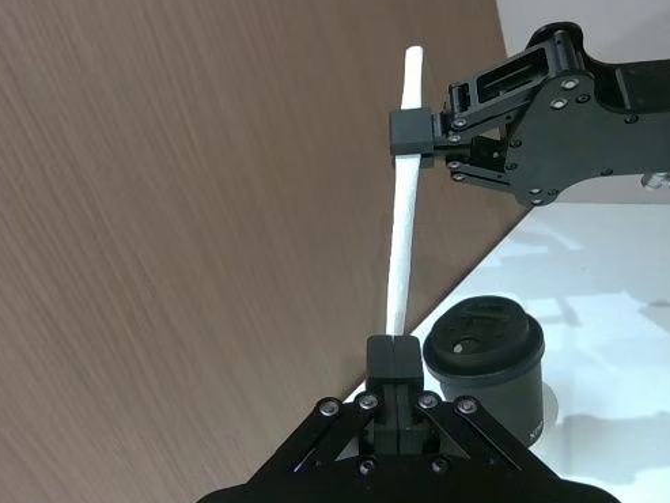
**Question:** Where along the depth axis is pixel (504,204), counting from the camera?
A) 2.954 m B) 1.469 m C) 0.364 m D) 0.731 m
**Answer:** D)

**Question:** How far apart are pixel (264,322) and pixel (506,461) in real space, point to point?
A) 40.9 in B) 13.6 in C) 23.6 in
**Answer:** B)

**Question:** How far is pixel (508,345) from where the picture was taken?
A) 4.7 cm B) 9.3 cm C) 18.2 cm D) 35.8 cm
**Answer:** D)

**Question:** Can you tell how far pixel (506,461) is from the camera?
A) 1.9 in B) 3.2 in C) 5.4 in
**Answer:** C)

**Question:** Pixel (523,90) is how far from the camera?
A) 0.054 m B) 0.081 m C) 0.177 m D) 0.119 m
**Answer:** C)

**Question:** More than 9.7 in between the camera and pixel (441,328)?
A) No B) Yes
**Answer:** B)

